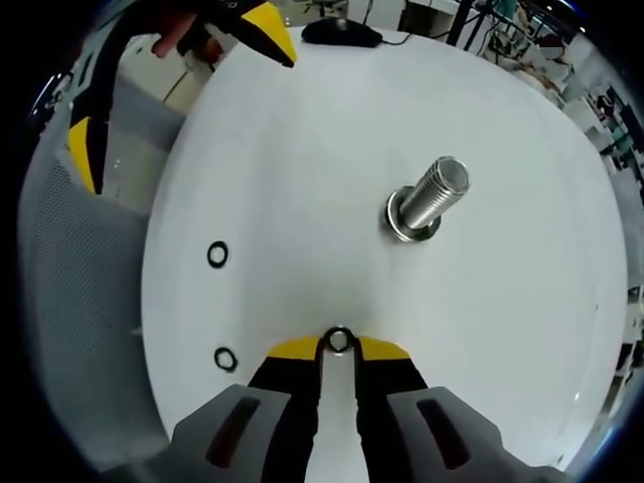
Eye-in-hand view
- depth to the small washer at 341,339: 122 mm
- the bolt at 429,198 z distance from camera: 87 mm
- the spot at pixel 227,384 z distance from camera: 116 mm
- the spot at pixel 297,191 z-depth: 144 mm
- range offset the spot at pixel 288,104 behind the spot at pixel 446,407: 120 mm
